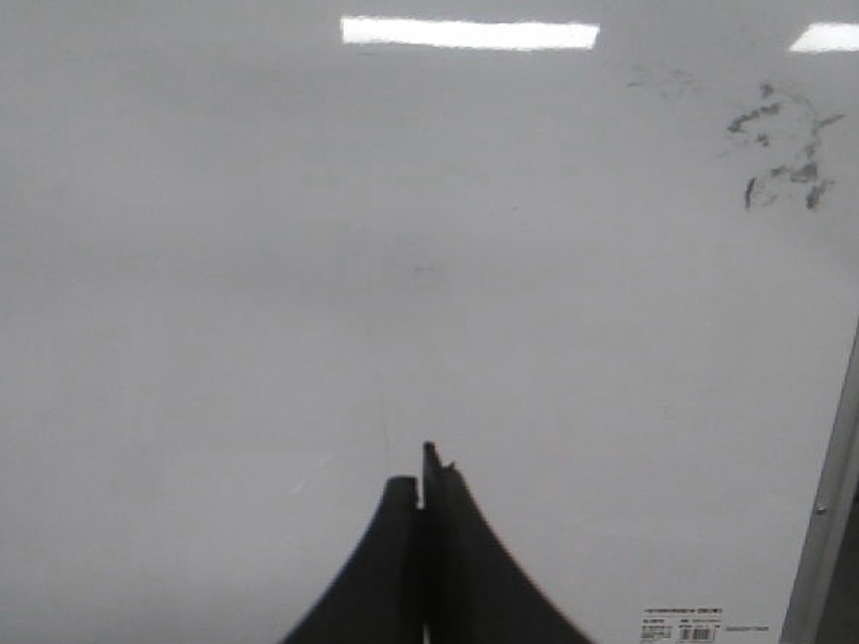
How big is the sideways gap from the hand to the label at (695, 627), and which way? The lateral move that lines the hand up with the label at (695, 627) is 16 centimeters to the right.
Checking: how far is the label at (695, 627) from my camera right now? Along the camera's viewing axis, the label at (695, 627) is 43 centimeters out.
by how far is the label at (695, 627) above or below the gripper axis in the wrist cam image Aligning the fingers with the label at (695, 627), as seen in the wrist camera, takes a vertical move of 24 centimeters down.
